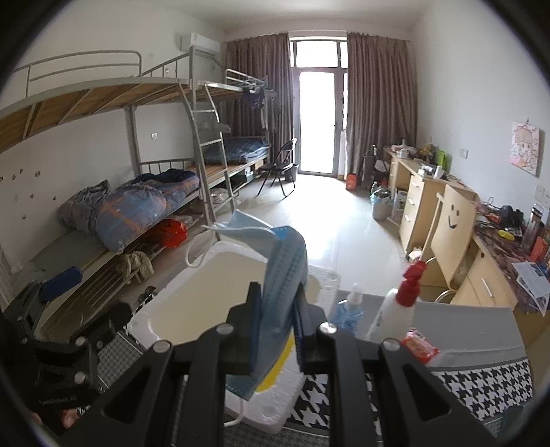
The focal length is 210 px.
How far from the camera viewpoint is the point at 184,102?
1325 millimetres

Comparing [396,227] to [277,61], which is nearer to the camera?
[396,227]

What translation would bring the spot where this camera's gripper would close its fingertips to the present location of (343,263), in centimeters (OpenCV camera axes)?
(56.1, 20.3, 153.6)

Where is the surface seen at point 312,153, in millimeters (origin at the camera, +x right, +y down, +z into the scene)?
(661, -1453, 3536)

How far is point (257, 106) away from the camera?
2454 millimetres

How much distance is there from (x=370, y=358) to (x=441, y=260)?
122.6 centimetres

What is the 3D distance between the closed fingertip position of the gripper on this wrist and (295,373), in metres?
0.071

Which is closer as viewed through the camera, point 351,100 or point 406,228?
point 406,228

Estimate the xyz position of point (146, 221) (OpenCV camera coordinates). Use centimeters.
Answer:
(-78.7, -7.7, 111.3)

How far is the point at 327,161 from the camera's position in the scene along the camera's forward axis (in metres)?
3.528

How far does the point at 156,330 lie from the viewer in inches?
6.60

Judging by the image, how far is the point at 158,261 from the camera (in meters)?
1.628

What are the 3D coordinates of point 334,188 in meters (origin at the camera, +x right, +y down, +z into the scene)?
(0.927, -0.713, 3.136)

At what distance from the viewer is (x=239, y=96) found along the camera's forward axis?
2612 mm

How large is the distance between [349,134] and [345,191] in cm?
98.1

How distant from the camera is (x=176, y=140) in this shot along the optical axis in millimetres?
2579

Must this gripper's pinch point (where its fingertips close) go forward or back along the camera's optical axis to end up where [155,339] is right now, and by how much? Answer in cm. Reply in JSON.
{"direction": "forward", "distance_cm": 2.5}

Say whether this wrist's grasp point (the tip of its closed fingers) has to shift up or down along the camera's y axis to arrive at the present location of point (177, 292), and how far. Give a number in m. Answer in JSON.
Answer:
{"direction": "down", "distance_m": 0.027}

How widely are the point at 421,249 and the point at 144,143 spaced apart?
3.099 metres

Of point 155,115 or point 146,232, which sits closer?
point 146,232

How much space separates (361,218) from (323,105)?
2.160 meters

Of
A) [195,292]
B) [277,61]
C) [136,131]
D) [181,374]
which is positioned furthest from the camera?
[277,61]

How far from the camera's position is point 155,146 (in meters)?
2.227

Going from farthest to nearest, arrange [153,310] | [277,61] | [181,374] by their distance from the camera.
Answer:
[277,61]
[153,310]
[181,374]

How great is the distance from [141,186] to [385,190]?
241.4 centimetres

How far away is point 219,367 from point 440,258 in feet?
4.181

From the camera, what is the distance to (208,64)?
260.3 centimetres
